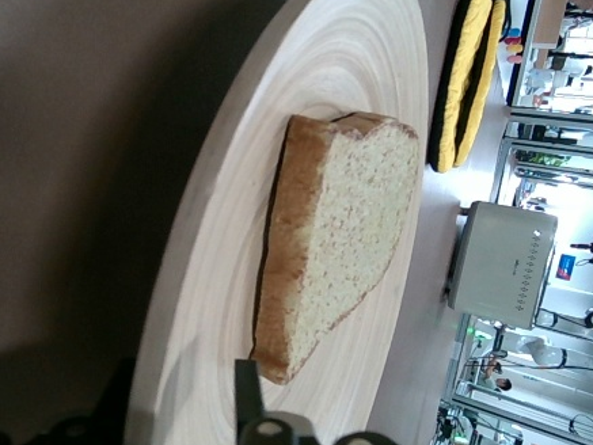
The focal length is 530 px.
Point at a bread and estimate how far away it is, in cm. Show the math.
Pixel: (333, 238)
Opposite edges: (301, 368), (363, 112)
Size in pixels = sqrt((363 - 301)^2 + (368 - 112)^2) = 263 px
Physical size ≈ 12.6 cm
Distance = focal length * physical size / size in pixels = 530 * 12.6 / 263 = 25.4 cm
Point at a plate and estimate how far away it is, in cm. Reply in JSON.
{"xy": [338, 84], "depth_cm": 23.1}
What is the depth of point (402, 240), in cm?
35.9
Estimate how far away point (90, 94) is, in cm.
14.9
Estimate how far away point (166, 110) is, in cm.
18.1
